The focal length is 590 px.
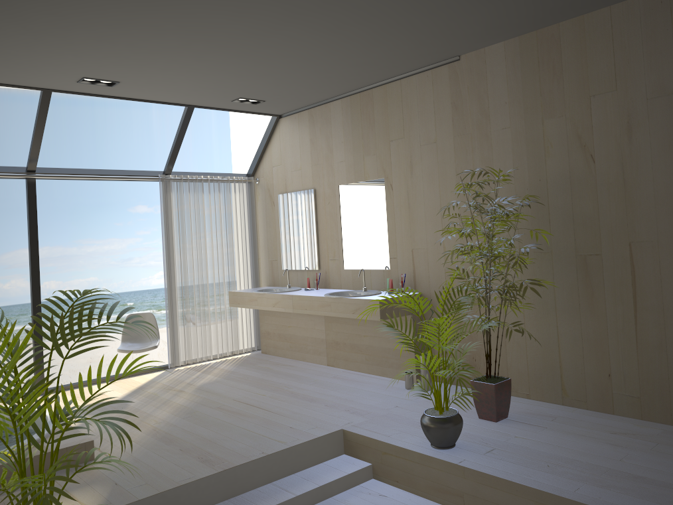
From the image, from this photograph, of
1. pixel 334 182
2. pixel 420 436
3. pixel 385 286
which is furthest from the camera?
pixel 334 182

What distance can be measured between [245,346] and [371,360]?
6.40 feet

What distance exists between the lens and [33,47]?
13.1 feet

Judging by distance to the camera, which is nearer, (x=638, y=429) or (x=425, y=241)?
(x=638, y=429)

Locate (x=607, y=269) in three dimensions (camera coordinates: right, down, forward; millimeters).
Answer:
(1845, 111, 4008)

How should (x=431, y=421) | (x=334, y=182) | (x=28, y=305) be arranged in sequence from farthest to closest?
(x=28, y=305) → (x=334, y=182) → (x=431, y=421)

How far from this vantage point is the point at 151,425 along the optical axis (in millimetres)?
4451

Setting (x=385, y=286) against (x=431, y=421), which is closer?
(x=431, y=421)

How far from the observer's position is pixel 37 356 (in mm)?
5598

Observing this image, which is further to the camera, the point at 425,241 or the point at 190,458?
the point at 425,241

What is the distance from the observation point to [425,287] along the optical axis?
523 cm

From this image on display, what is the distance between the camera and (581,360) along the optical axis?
4.20m

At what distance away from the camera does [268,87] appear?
5.42 meters

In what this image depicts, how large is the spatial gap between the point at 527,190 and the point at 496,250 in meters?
0.77

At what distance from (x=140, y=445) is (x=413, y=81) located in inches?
143

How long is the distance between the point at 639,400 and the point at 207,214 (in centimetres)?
464

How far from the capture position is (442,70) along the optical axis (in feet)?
16.2

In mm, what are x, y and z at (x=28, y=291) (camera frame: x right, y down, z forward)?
(-7697, 972, 14792)

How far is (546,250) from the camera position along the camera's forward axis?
4.33 meters

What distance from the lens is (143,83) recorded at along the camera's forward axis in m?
5.04

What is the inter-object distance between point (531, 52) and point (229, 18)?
2.23 meters

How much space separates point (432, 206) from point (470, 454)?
225 cm

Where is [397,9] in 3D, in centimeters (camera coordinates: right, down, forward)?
(39, -156, 370)
